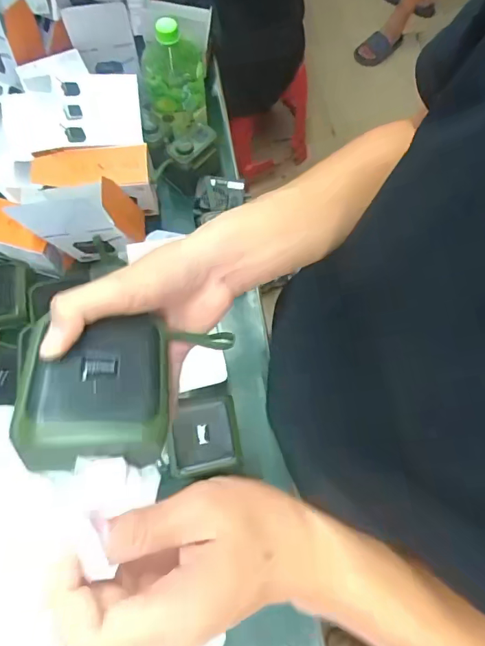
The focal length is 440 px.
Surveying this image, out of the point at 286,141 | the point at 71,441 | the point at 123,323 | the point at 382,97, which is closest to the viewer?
the point at 71,441

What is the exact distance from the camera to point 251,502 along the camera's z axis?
10.27 inches

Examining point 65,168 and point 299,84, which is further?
point 299,84

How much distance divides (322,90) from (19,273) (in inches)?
67.32

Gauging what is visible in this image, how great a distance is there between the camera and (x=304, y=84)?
1.36 m

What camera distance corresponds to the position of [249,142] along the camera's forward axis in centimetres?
137.6

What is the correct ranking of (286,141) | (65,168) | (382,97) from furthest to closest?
1. (382,97)
2. (286,141)
3. (65,168)

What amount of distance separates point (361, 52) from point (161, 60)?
135.8 cm

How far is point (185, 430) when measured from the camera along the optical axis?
57.3 cm

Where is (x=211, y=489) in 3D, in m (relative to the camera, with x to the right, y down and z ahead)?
(-0.016, 0.088, 0.259)

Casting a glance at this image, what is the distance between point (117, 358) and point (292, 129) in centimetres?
141.4

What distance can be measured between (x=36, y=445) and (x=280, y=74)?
4.443 ft

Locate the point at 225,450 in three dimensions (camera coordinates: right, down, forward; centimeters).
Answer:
(-1.9, 15.3, 58.2)

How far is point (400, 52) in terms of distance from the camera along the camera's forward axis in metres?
1.77

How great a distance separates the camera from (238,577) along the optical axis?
0.776ft

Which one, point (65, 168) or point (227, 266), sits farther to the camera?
point (65, 168)

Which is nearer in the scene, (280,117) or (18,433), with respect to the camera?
(18,433)

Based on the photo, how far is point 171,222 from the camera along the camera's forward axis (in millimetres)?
687

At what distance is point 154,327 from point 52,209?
26.8 centimetres

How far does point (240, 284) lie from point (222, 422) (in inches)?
11.78

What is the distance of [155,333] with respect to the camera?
312mm

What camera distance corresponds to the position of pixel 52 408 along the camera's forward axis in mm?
266

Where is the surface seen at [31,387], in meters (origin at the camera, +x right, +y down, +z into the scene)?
(-0.121, 0.035, 0.265)
